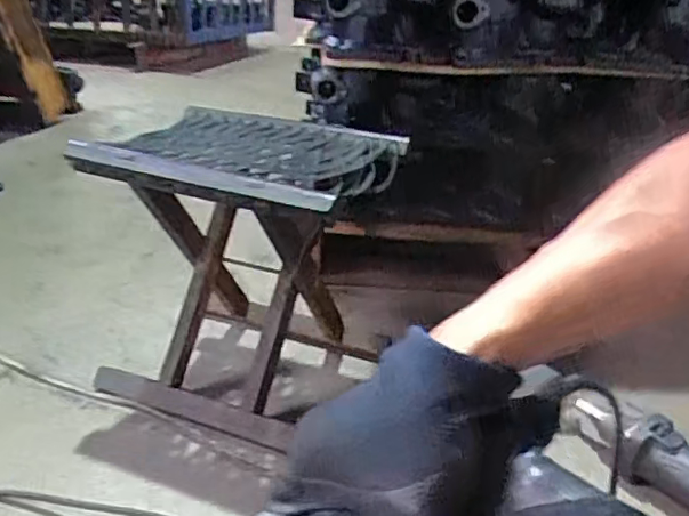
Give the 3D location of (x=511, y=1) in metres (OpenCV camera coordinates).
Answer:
(0.228, -0.350, 0.909)

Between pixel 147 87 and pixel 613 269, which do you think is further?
pixel 147 87

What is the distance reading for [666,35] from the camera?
3.076ft

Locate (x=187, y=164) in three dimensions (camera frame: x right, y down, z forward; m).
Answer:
(-0.159, -0.095, 0.676)

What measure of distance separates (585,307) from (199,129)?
0.598 meters

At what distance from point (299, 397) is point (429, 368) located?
0.547 metres

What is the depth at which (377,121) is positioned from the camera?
3.454 ft

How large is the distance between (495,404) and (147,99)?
224.0 cm

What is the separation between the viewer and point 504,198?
3.530ft

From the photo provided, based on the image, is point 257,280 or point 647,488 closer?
point 647,488

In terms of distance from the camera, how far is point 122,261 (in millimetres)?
1154

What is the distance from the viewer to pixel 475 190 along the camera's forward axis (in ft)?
3.472

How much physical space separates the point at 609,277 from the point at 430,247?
76.8cm

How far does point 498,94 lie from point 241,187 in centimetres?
50.6

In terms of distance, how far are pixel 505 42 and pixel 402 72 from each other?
15.0 cm

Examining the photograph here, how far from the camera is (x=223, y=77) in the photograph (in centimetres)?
279.0

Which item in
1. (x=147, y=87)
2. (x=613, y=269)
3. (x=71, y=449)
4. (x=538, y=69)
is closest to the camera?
(x=613, y=269)

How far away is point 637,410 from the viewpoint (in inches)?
34.15

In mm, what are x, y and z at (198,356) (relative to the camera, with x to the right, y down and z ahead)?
(-197, 133, 896)

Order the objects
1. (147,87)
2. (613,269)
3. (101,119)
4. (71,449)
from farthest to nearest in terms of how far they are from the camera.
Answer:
(147,87) → (101,119) → (71,449) → (613,269)

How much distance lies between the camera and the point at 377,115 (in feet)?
3.403

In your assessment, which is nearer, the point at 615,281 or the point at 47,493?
the point at 615,281

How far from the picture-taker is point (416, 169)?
101.4 cm
